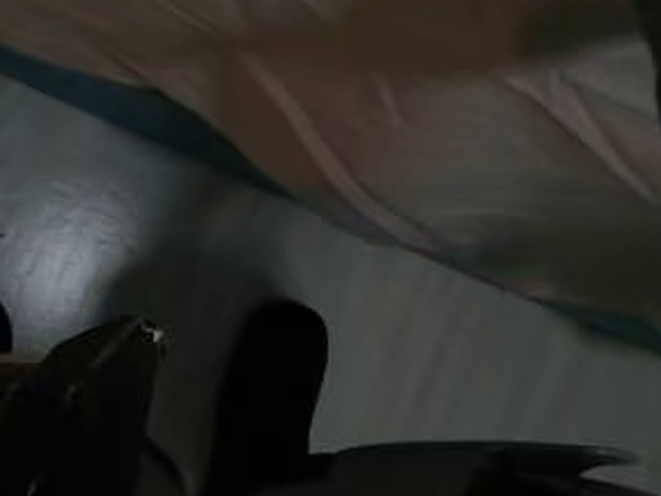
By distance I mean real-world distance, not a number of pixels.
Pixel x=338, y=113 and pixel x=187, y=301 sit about 0.349 meters from each other.
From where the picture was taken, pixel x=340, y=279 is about 0.665 meters away.
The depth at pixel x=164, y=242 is 0.611 meters.
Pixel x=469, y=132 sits 0.281 meters from the camera.
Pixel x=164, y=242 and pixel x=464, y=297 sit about 0.233 meters from each other.
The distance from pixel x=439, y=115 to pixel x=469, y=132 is 0.011 meters.
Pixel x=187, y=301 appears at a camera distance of 0.621 meters.
